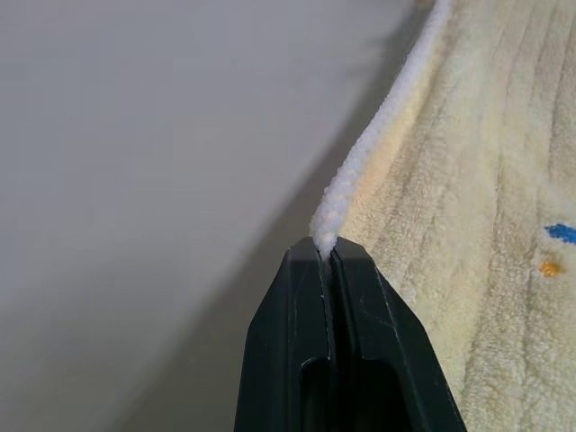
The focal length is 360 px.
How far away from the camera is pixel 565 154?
140 mm

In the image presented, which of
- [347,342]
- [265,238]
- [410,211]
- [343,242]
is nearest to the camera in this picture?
[347,342]

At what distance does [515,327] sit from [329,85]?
171mm

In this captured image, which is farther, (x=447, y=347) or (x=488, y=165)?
(x=488, y=165)

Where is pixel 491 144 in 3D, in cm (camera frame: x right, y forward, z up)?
(8.0, 13.8, 2.9)

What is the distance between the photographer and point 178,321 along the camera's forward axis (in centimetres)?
13.1

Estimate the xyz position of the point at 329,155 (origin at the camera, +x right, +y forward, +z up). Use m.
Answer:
(0.020, 0.175, 0.031)

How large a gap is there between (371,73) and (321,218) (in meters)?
0.163

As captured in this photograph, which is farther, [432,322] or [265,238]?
[265,238]

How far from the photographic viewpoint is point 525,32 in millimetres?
193

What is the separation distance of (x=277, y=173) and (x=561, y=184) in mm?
117

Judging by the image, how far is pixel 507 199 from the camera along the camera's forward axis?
12.3cm

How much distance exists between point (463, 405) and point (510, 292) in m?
0.039

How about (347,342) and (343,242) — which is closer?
(347,342)

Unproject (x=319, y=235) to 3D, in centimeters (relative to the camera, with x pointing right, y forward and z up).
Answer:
(0.8, 8.7, -0.4)

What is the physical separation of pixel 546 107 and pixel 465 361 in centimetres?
13.4

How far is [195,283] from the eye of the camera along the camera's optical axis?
0.464 feet

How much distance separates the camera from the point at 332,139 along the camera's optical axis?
18.4 centimetres

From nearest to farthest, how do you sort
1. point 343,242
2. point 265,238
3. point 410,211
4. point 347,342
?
point 347,342, point 343,242, point 410,211, point 265,238

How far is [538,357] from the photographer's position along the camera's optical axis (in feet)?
0.290

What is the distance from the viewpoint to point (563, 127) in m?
0.151

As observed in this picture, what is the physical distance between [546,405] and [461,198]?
0.204 feet

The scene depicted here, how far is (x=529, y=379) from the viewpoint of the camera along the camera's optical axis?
85 mm
